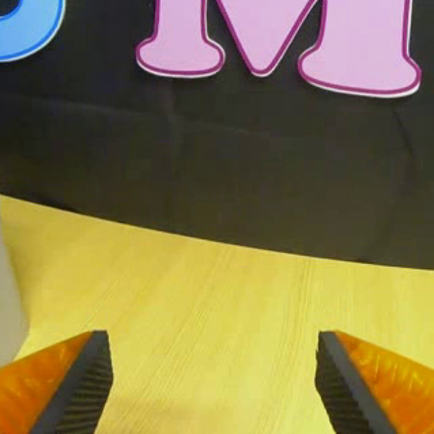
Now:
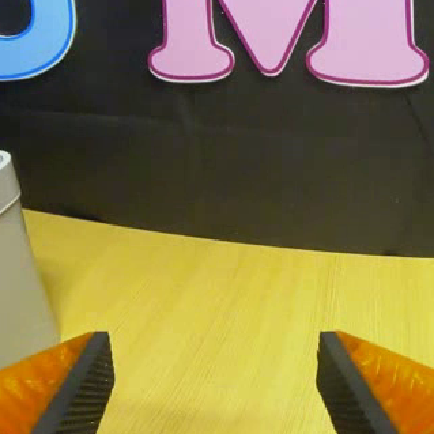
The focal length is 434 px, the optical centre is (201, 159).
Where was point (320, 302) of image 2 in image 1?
[293, 305]
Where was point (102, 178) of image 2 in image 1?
[79, 169]
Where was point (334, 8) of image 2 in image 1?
[331, 13]
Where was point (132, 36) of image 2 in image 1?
[122, 25]
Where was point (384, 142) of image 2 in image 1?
[367, 149]
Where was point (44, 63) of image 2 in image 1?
[28, 47]
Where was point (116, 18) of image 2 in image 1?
[107, 6]
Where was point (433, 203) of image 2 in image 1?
[411, 212]
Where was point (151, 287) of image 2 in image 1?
[122, 282]
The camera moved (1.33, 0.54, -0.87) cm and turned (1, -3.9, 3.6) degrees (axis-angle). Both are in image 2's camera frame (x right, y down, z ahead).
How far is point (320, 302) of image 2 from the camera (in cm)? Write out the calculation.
Same point in image 1: (293, 305)
Lens distortion: too large to triangulate
Depth ≈ 56.7 cm
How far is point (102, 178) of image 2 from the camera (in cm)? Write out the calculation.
Same point in image 1: (79, 169)
Lens distortion: small
Without the rotation = (79, 169) rotated by (-1, 3.9, -3.6) degrees = (111, 183)
Disparity in x = 111 - 102 = 9 px, too small to triangulate
Depth ≈ 70.6 cm
